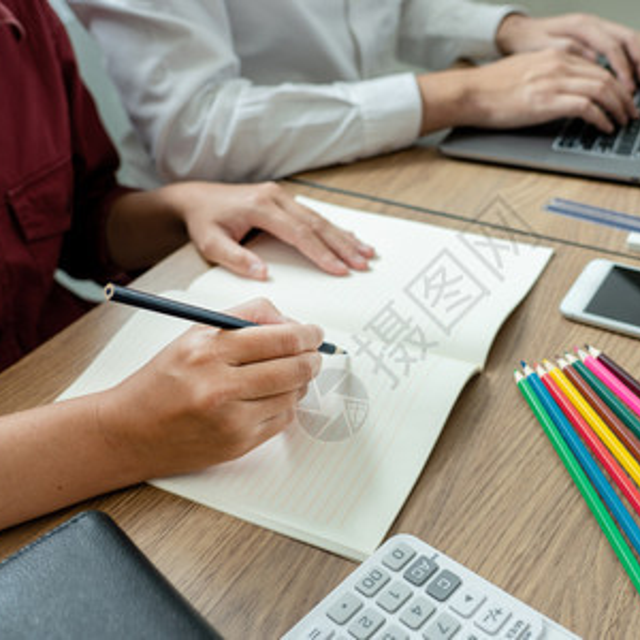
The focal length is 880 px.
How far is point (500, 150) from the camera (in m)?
0.879
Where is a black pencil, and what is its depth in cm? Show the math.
Location: (188, 312)
Edges: (105, 291), (344, 353)
Size in pixels = √((344 − 105)² + (353 − 291)²) = 247 px
Real size ≈ 14.3 cm
Depth = focal length × real size / size in pixels = 880 × 14.3 / 247 = 50.9 cm
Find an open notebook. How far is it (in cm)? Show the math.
Location: (361, 387)
Edges: (199, 502), (515, 242)
Size in pixels = √((515 − 199)² + (502 − 242)²) = 409 px
Real size ≈ 27.4 cm
Depth = focal length × real size / size in pixels = 880 × 27.4 / 409 = 59.0 cm
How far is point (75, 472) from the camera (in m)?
0.503
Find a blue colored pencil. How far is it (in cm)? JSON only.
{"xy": [606, 491], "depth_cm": 49.8}
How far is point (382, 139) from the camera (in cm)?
87.9
